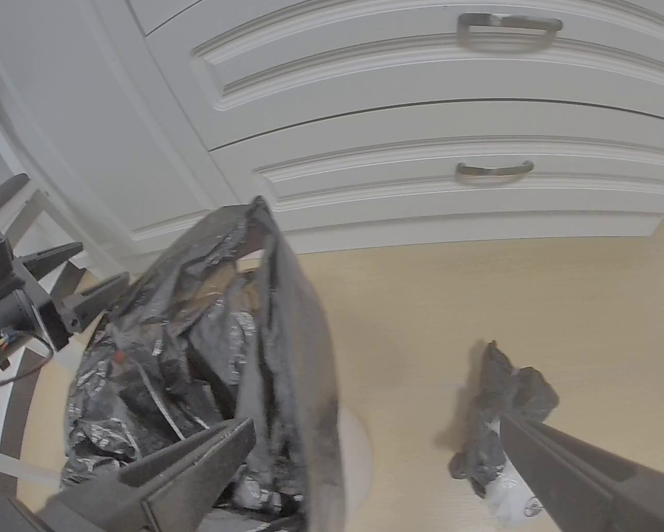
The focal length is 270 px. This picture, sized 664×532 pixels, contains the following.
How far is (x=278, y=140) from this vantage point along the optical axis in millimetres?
347

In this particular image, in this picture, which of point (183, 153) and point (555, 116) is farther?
point (183, 153)

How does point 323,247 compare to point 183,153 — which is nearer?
point 183,153

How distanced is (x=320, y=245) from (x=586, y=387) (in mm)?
507

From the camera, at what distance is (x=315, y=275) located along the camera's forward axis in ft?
1.685

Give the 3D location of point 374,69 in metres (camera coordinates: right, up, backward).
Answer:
(0.039, 0.214, -0.255)

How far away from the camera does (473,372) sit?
319mm

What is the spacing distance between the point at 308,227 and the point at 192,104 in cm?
26.3

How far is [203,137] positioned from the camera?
0.354 meters

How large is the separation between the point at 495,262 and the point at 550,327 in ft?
0.473

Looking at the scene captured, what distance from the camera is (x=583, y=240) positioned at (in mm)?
372

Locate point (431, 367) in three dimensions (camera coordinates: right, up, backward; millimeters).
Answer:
(139, -143, -345)

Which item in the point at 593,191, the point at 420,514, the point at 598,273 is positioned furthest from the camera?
the point at 598,273

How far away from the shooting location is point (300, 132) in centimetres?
33.3

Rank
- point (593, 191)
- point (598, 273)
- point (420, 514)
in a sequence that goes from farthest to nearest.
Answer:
point (598, 273), point (593, 191), point (420, 514)

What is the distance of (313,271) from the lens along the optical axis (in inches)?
20.48

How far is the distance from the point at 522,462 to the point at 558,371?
337mm

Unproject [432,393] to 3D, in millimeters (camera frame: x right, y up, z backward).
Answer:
(133, -173, -322)

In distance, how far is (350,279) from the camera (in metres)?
0.483

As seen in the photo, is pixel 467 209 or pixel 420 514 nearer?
pixel 420 514

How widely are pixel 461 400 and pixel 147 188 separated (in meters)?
0.623

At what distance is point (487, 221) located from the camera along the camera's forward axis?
0.403 meters

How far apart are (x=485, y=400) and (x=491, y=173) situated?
11.47 inches
